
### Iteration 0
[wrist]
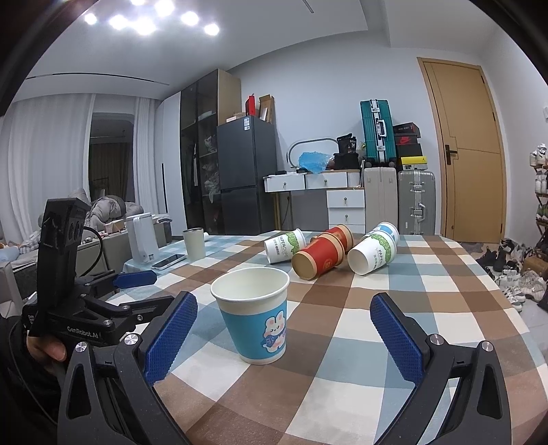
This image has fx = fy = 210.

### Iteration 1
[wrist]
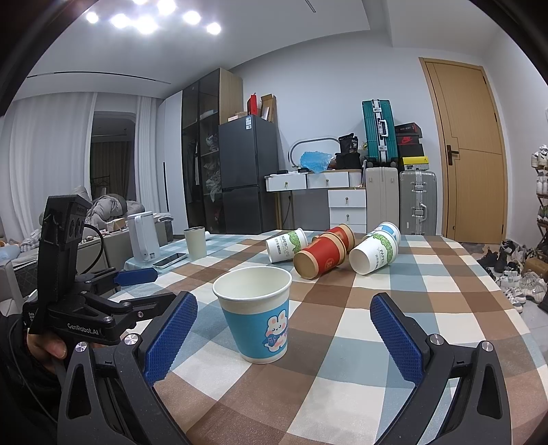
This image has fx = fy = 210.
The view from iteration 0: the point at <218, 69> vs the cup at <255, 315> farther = point at <218, 69>
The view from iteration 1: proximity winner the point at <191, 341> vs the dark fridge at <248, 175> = point at <191, 341>
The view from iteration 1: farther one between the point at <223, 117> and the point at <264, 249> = point at <223, 117>
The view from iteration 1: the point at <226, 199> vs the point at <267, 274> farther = point at <226, 199>
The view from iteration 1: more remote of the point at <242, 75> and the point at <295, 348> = point at <242, 75>
